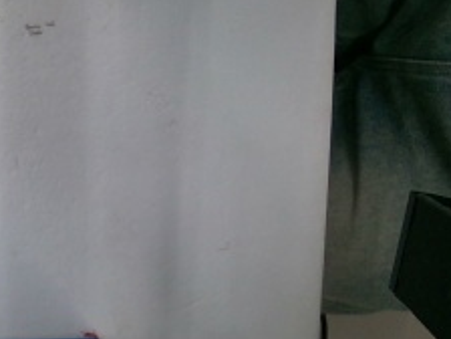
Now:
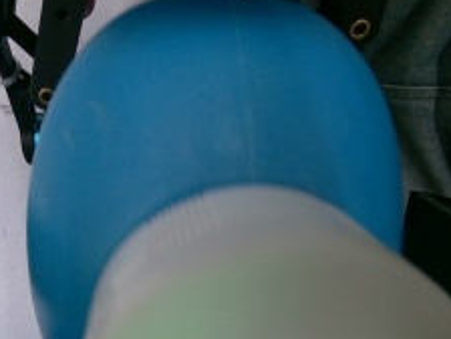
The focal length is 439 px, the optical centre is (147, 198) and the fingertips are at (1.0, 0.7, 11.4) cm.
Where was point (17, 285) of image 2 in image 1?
[25, 219]
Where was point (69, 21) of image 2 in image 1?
out of view
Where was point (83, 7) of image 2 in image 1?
out of view
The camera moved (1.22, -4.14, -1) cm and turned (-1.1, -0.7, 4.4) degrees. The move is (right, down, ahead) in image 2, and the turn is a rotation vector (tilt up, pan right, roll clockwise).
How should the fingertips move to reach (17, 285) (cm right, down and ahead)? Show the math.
Match in image 1: (25, 219)
Lens distortion: small
With the camera's turn undone = (25, 219) rotated by (1.1, 0.7, -4.4) degrees = (33, 220)
Shift in y = 220 − 285 = -65 px
Pixels from centre = 220 − 198 = 22 px
Depth = (focal length × move down − pixels from centre × move ahead) / shift = (439 × (-4.14) − 22 × (-1)) / (-65) = (-1817.46 − (-22)) / (-65) = -1795.46 / (-65) = 27.6 cm
Right of the camera = (x − centre x) × depth / focal length = (17 − 147) × 27.6 / 439 = -8.2 cm
Down from the camera = (y − centre y) × depth / focal length = (285 − 198) × 27.6 / 439 = 5.5 cm
From the fingertips = (right, down, depth) − fingertips = (-8.2, 5.5, 27.6) − (1.0, 0.7, 11.4) = (-9.2, 4.8, 16.2) cm
If I closed now, would that point be between the fingertips? no
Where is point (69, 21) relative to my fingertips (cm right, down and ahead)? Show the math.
Match in image 1: out of view, so can't triangulate
Depth ≈ 12.7 cm
Right of the camera = (x − centre x) × depth / focal length = (69 − 147) × 12.7 / 439 = -2.3 cm
Down from the camera = (y − centre y) × depth / focal length = (21 − 198) × 12.7 / 439 = -5.1 cm
From the fingertips = (right, down, depth) − fingertips = (-2.3, -5.1, 12.7) − (1.0, 0.7, 11.4) = (-3.3, -5.8, 1.3) cm
If I closed now, would that point be between the fingertips? no
